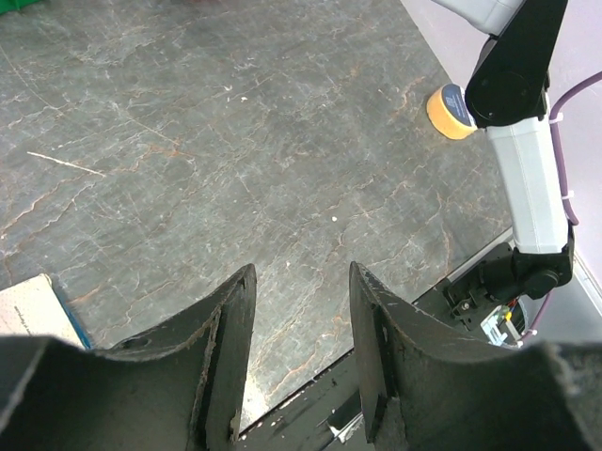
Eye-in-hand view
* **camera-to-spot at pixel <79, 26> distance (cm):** 42.3
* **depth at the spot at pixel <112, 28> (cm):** 44.2
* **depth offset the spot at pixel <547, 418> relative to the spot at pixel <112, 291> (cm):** -31.0
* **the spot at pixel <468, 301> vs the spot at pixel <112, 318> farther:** spot at pixel <468, 301>
